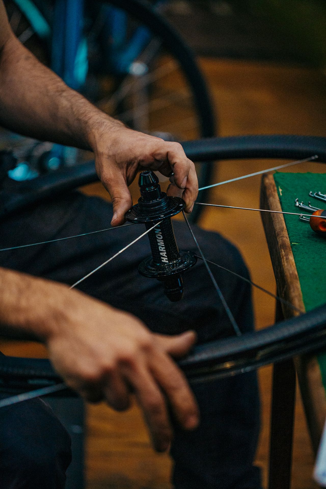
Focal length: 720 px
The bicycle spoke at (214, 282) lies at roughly 79.3 cm from the camera.
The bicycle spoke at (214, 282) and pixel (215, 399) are 31.9 cm apart.
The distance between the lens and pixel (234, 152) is 111.4 cm.
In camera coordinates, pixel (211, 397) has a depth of 105.1 cm.
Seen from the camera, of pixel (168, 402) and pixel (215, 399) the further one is pixel (215, 399).
